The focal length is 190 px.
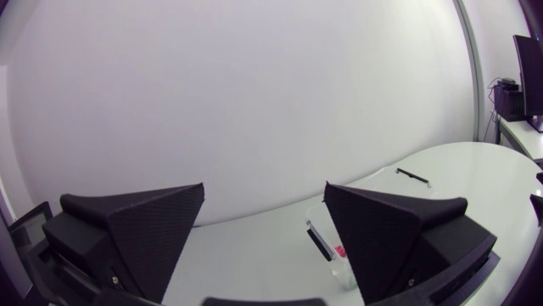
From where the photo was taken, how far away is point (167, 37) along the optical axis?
55.2 cm

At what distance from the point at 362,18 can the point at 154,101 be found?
85.5 cm

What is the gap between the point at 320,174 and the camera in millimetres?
724

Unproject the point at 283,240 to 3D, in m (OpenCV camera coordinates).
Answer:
(0.065, 0.329, 0.556)

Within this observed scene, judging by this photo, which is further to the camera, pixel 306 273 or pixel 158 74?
pixel 158 74

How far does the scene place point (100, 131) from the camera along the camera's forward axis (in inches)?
24.12

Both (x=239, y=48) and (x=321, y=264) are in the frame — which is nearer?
(x=321, y=264)

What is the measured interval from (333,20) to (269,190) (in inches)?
27.27

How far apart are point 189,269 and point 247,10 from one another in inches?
35.60

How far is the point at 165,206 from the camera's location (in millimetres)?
69

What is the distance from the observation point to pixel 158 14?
1.705ft

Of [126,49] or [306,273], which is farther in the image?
[126,49]

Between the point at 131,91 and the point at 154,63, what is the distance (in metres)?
0.142

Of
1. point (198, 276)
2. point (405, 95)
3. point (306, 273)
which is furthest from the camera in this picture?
point (405, 95)

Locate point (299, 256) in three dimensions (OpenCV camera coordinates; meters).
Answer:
(0.103, 0.340, 0.476)

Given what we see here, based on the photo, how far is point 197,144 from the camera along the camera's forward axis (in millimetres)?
662

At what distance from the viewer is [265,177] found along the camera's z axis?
0.710 meters

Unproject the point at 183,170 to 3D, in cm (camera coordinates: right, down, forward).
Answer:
(-30.4, 12.1, 68.3)

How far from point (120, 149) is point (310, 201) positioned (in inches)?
31.98

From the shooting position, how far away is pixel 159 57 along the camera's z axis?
569mm

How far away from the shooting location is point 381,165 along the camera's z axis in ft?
2.425

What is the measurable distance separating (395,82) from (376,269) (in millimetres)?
835

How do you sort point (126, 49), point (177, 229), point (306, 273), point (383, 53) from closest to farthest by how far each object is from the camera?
point (177, 229), point (306, 273), point (126, 49), point (383, 53)
